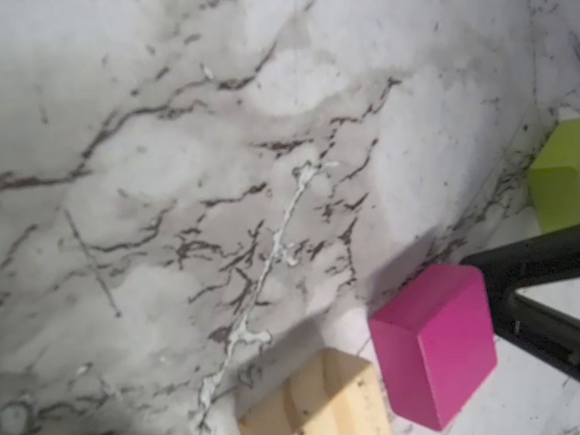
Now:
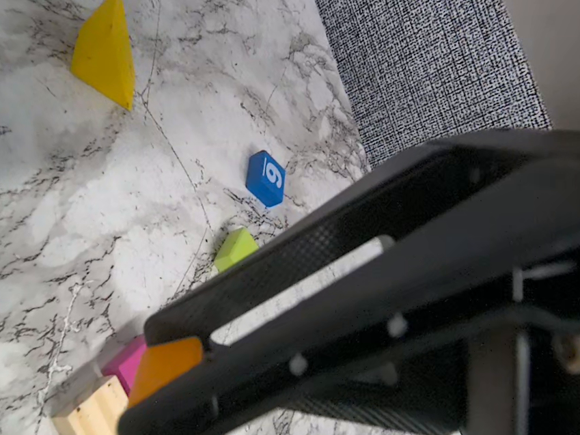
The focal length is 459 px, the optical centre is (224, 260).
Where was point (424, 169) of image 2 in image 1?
moved
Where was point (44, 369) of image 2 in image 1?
[222, 335]
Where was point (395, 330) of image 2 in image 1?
moved
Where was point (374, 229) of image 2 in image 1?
moved
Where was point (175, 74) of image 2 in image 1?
out of view
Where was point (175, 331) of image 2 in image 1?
moved
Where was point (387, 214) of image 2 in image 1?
moved
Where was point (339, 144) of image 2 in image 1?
out of view
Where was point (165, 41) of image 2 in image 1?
out of view
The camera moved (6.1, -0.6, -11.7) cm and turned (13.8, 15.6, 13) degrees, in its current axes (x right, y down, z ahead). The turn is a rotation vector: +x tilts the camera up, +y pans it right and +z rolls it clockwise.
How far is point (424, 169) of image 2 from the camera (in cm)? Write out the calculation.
Same point in image 1: it moved, so can't triangulate
Depth ≈ 9.9 cm
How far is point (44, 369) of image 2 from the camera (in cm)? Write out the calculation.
Same point in image 1: (222, 335)
Lens distortion: small, but non-square pixels can throw off triangulation
Depth ≈ 20.3 cm
